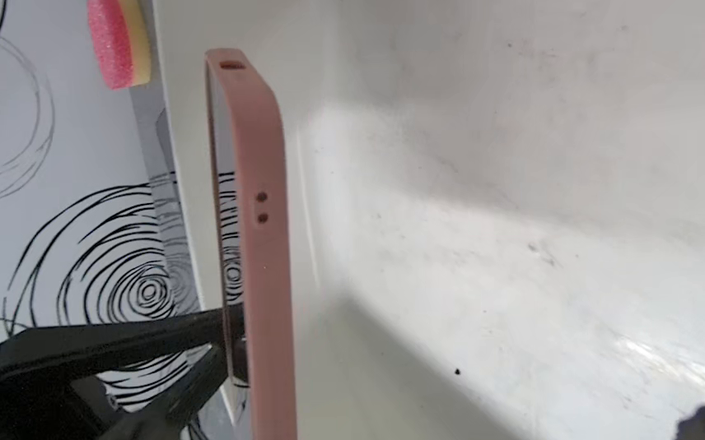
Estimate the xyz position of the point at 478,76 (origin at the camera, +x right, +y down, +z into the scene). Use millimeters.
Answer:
(49, -52, 204)

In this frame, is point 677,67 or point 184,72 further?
point 184,72

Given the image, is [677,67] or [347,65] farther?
[347,65]

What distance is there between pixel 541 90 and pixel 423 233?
0.337 feet

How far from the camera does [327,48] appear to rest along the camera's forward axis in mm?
294

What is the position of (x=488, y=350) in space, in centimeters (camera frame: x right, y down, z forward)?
(6.1, 5.2, 25.0)

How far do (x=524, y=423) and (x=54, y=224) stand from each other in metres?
0.718

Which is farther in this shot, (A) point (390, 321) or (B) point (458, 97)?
(A) point (390, 321)

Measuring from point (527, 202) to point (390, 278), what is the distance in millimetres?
116

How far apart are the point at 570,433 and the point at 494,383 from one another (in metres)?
0.040

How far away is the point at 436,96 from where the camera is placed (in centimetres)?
22.9

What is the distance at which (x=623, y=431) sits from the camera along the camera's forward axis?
0.649ft

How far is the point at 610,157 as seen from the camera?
166 millimetres

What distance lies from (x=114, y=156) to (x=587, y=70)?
759 mm

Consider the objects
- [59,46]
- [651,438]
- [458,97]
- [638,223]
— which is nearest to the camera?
[638,223]

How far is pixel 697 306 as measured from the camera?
0.158 meters

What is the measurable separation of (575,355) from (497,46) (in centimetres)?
11.1

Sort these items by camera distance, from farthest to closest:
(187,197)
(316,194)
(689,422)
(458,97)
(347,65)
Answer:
(316,194) > (187,197) > (347,65) > (458,97) > (689,422)

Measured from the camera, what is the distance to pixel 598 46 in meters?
0.156

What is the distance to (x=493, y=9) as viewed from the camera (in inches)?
7.36

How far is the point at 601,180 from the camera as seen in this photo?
6.77 inches

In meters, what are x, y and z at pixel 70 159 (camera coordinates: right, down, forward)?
(-0.367, -0.083, 0.786)

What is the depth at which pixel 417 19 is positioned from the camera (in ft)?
0.737
